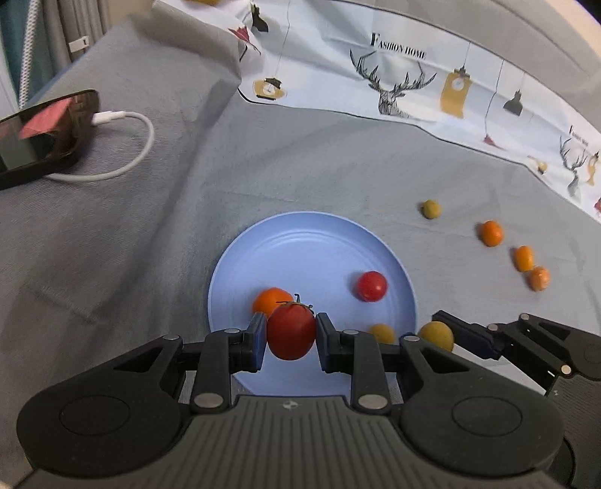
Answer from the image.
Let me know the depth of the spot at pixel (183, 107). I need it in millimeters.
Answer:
The depth is 222 mm.
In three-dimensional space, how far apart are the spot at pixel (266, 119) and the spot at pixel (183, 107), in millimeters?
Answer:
I'd say 192 mm.
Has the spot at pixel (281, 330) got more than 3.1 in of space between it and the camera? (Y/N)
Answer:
Y
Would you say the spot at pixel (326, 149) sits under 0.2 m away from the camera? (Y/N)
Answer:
N
